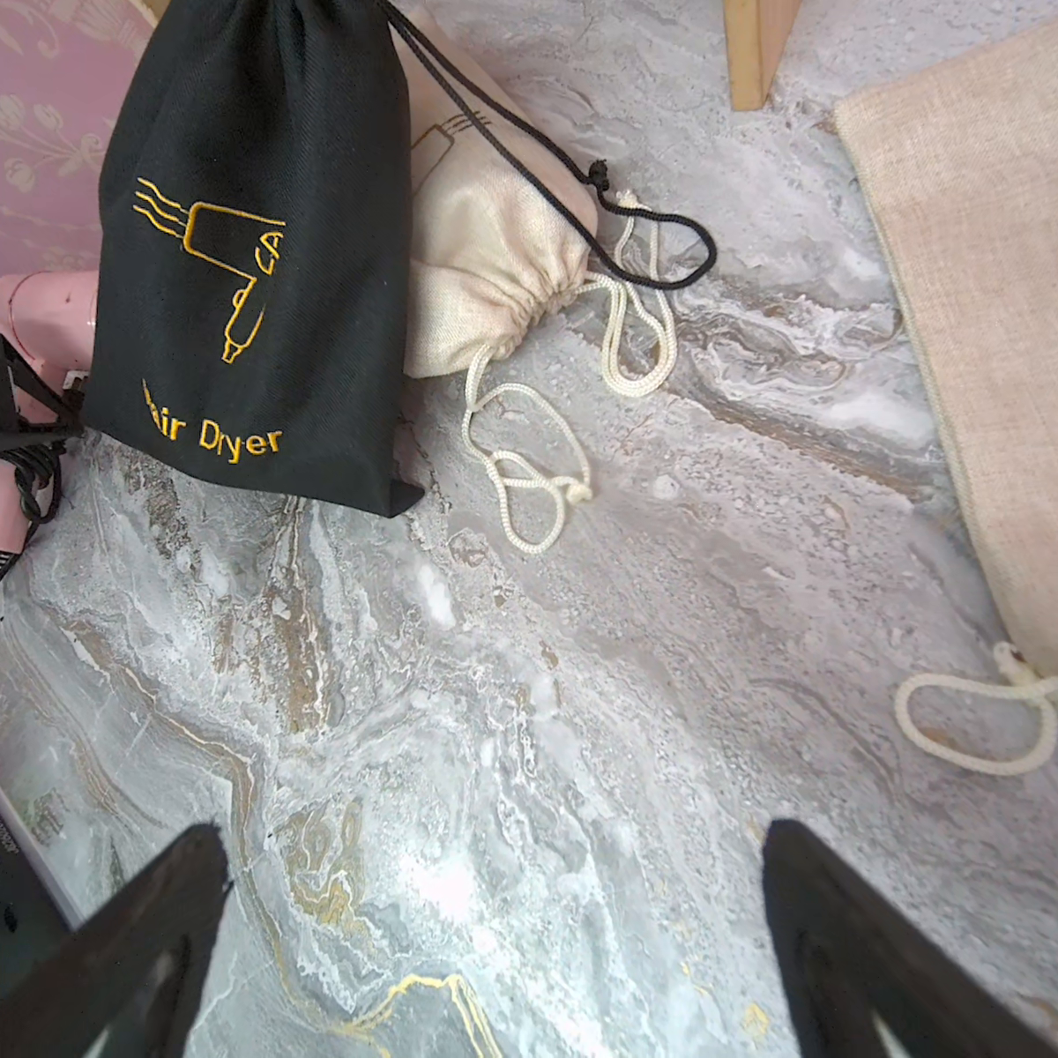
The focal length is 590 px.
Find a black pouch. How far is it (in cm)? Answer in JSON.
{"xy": [250, 314], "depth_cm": 26.8}
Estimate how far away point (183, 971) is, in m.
0.085
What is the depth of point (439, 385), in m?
0.321
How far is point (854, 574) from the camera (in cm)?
21.2
